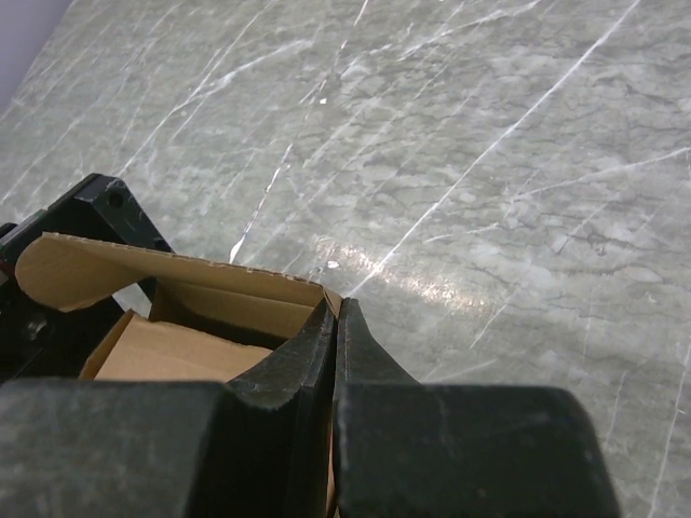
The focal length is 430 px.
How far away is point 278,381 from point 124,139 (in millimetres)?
450

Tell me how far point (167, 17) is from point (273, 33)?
176mm

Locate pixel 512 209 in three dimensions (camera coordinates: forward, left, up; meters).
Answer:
(0.254, -0.095, 0.028)

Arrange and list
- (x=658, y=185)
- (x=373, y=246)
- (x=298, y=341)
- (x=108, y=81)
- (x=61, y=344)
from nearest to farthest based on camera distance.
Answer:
(x=298, y=341)
(x=61, y=344)
(x=658, y=185)
(x=373, y=246)
(x=108, y=81)

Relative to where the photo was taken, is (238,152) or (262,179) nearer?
(262,179)

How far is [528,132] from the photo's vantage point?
26.6cm

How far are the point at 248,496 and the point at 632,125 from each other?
282 millimetres

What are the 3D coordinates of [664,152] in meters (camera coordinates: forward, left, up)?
(0.231, -0.171, 0.057)

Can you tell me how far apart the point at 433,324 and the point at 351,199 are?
108 mm

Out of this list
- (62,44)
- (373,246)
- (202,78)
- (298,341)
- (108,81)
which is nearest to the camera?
(298,341)

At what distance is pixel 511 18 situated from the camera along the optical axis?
0.299 metres

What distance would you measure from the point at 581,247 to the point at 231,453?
9.42 inches

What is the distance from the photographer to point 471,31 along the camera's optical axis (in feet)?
1.014

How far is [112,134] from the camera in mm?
452

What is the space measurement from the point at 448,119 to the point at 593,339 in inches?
6.59

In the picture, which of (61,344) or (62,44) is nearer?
(61,344)

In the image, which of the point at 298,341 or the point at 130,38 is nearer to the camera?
the point at 298,341

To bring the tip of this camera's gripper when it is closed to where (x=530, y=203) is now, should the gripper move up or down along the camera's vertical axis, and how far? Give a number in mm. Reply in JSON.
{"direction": "up", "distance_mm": 50}

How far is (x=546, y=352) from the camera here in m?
0.222

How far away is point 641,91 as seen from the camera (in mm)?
246

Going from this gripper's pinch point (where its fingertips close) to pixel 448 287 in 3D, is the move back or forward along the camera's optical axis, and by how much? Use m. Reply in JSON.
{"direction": "forward", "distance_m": 0.105}

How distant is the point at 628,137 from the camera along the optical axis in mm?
241

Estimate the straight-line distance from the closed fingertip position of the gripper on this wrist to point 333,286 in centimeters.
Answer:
13.7

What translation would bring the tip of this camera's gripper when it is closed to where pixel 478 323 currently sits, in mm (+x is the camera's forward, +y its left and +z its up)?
(92, -76, -19)

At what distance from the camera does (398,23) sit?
1.115 ft

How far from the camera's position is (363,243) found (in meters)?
0.287

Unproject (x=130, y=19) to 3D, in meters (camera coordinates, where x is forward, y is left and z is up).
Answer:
(0.519, 0.276, 0.293)
